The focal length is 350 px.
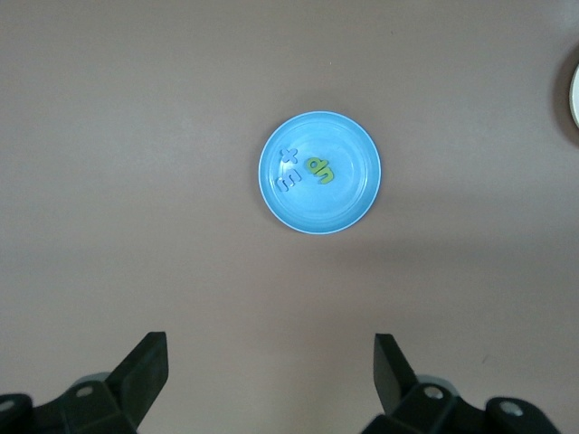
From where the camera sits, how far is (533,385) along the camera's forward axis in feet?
2.162

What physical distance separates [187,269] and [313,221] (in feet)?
0.785

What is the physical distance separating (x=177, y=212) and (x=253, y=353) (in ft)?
0.965

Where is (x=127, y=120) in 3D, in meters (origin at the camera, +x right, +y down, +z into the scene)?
(-0.277, -0.168, 0.585)

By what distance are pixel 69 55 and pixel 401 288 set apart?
27.08 inches

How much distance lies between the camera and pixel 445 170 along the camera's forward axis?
0.597 m

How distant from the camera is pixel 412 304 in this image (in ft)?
2.078

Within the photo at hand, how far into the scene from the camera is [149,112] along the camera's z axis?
1.912 feet

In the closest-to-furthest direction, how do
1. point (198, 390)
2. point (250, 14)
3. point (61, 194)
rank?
1. point (250, 14)
2. point (61, 194)
3. point (198, 390)

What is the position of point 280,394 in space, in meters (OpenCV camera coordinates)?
(-0.022, 0.329, 0.661)

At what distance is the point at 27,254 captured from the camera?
61.8 cm

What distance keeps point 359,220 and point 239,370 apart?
0.357 m

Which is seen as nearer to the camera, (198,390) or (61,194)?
(61,194)

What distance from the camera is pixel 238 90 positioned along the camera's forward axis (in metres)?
0.578

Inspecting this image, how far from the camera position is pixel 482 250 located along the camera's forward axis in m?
0.619

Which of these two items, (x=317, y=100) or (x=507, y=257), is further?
(x=507, y=257)

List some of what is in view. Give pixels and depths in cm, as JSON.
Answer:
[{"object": "table", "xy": [135, 135], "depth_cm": 58.8}]

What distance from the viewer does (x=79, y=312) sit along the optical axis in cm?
63.5
